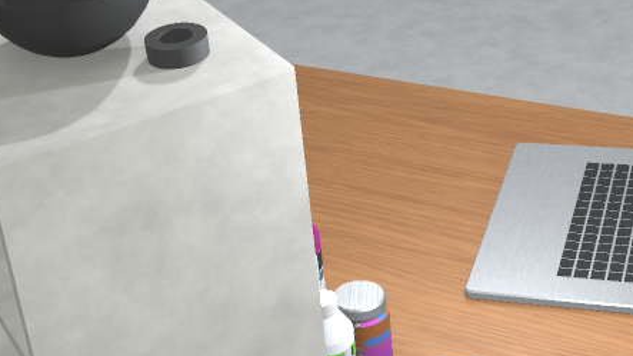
What distance is the spot at (155, 270) from the camera at? roughly 1.25 m
distance camera the laptop at pixel (596, 223) roughly 1.76 m
Is the spot at (2, 295) farther from the camera than the spot at (487, 230), or is it the other way around? the spot at (487, 230)
What is the distance between the laptop at pixel (596, 223) and the spot at (119, 165), measured point to point? roughly 0.77 m
Camera distance of the spot at (619, 167)? roughly 1.87 m
Give an estimate of the distance between the spot at (619, 167) and the spot at (487, 230). roughly 0.22 m
